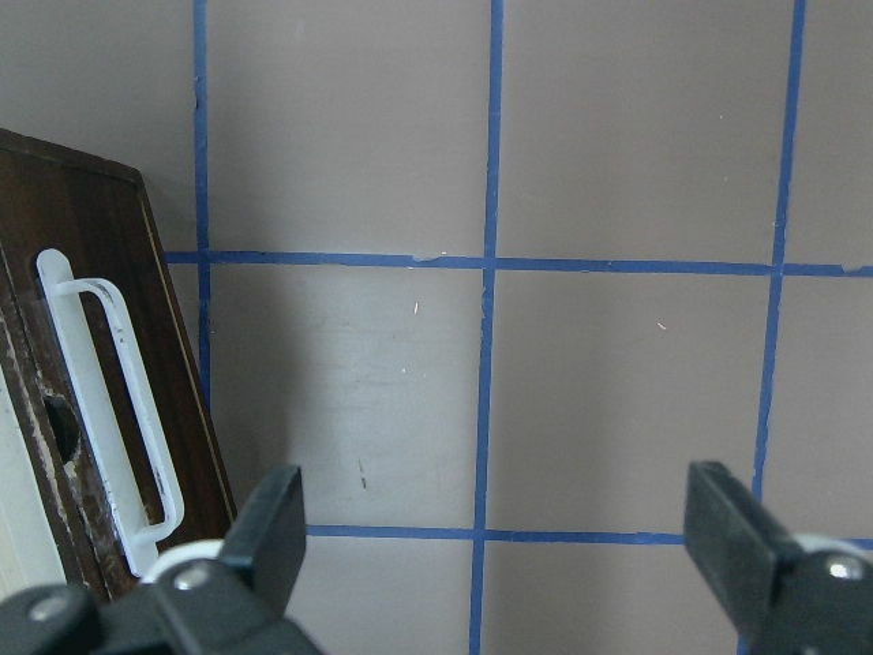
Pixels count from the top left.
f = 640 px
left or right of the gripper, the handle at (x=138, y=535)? left
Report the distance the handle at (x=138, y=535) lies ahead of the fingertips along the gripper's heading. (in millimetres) 193
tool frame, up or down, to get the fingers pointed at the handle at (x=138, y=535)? down
